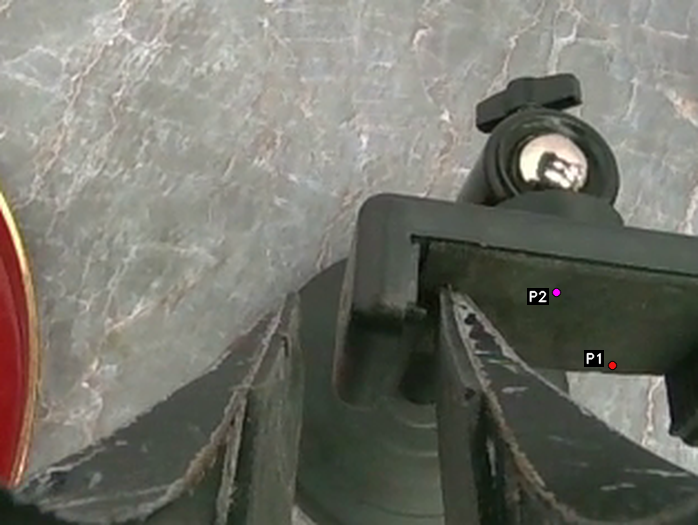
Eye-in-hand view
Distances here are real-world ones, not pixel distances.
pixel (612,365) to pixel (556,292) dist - 3 cm
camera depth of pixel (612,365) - 17 cm
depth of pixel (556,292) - 15 cm
